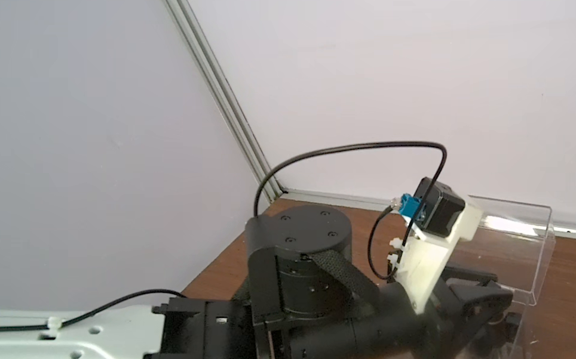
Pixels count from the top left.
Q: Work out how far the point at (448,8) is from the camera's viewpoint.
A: That's 20.6in.
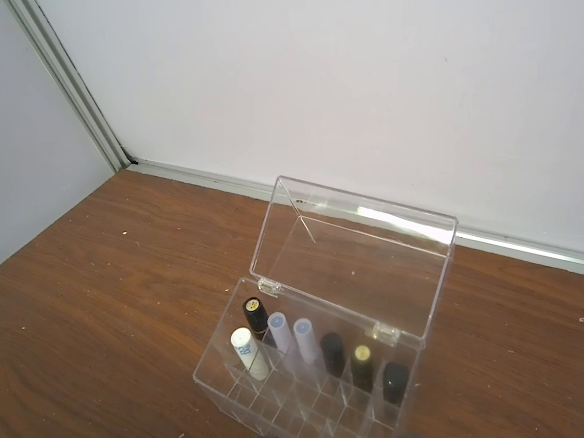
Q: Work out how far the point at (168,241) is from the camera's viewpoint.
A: That's 23.1in.
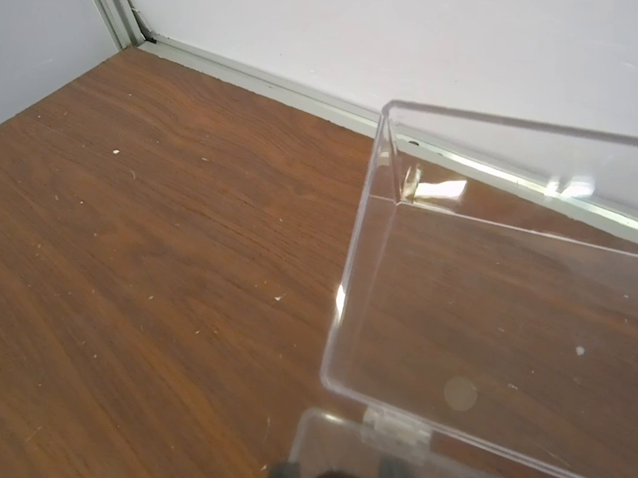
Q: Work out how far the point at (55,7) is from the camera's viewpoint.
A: That's 19.1in.
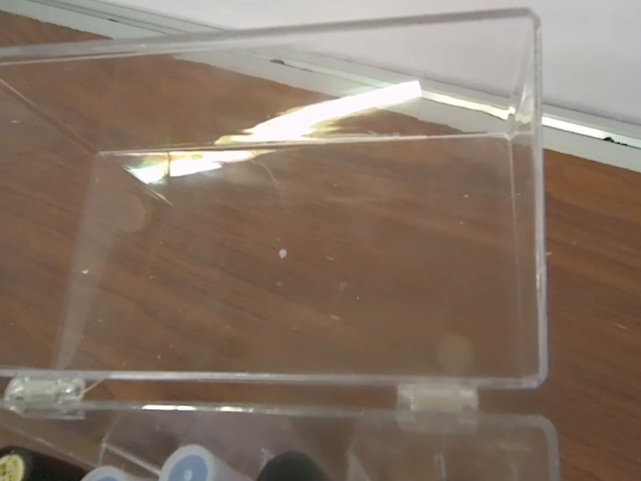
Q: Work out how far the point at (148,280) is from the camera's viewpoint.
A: That's 12.6in.
